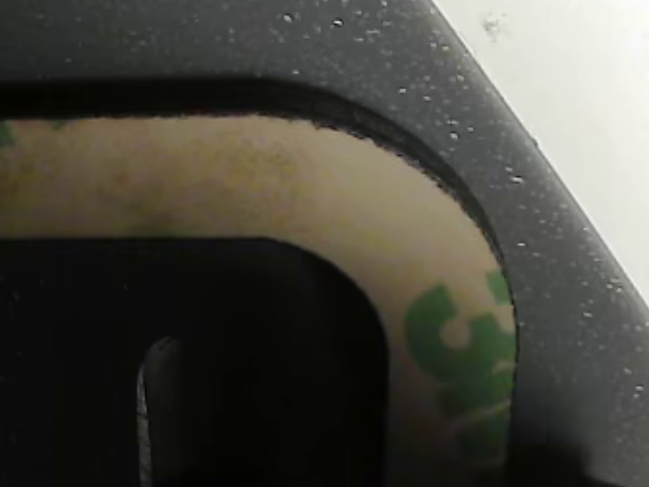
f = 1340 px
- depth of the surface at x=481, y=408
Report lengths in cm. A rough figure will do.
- 11cm or so.
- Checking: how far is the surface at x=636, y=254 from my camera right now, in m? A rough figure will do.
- 0.12m, roughly.
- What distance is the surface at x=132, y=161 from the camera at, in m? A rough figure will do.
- Estimated at 0.10m.
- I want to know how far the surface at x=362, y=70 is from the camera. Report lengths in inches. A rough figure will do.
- I'd say 4in.
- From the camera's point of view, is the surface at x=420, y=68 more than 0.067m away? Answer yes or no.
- Yes.
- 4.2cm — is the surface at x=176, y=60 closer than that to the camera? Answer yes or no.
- No.
